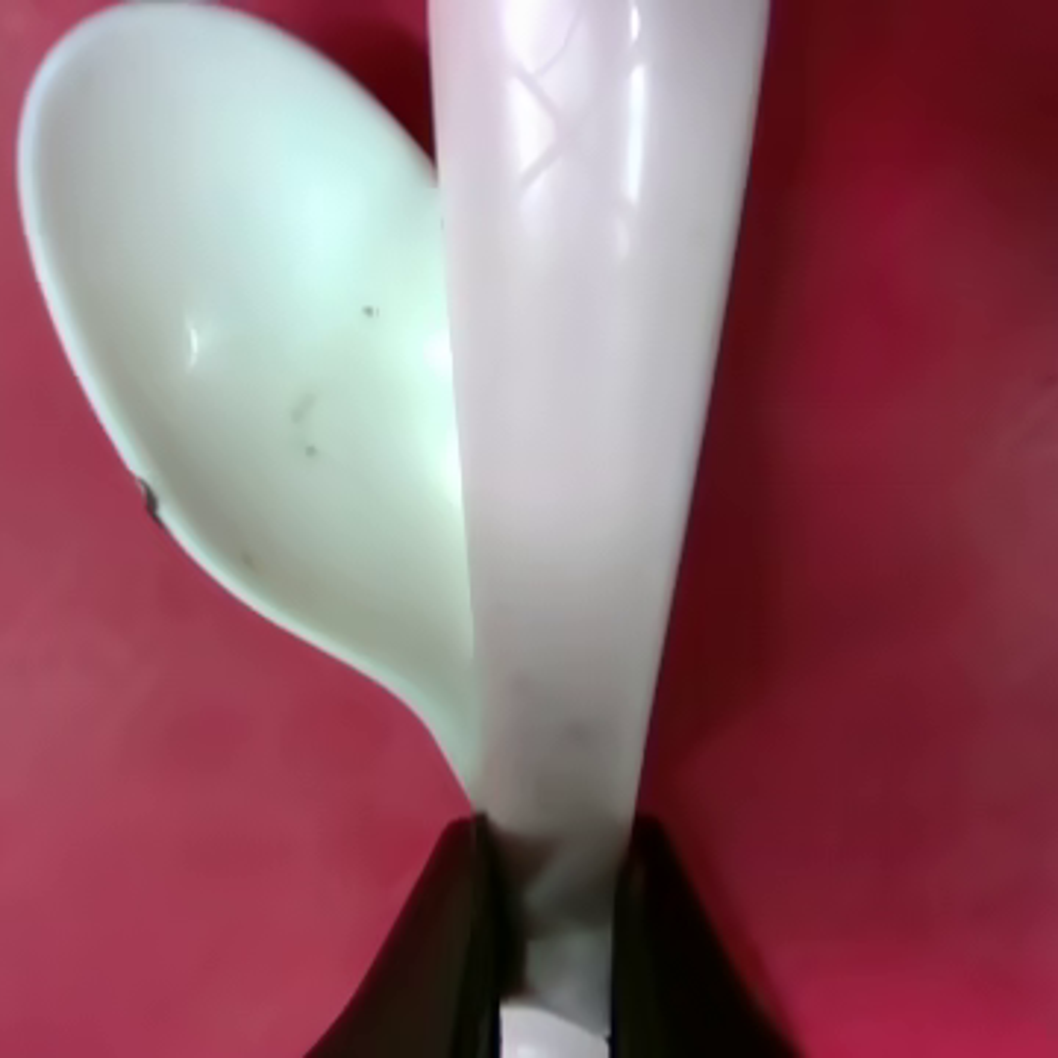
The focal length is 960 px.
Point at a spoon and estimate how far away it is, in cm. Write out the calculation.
Pixel: (221, 174)
Opposite edges: (99, 413), (450, 385)
Apparent size = sqrt((450 - 99)^2 + (413 - 385)^2) = 352 px
Physical size: about 2.8 cm
Depth = focal length * physical size / apparent size = 960 * 2.8 / 352 = 7.6 cm
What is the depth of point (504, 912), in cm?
9.1
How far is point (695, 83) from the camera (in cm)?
6.3
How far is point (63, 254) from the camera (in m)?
0.069
